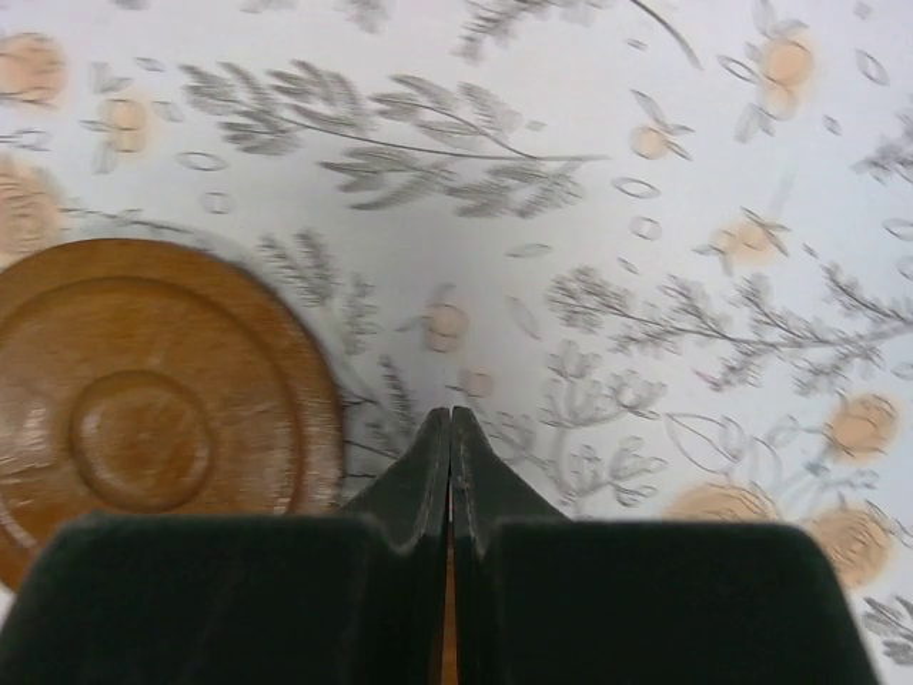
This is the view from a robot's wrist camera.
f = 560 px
I need to center on the coaster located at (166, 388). Shift left or right?
1) left 2) right
1)

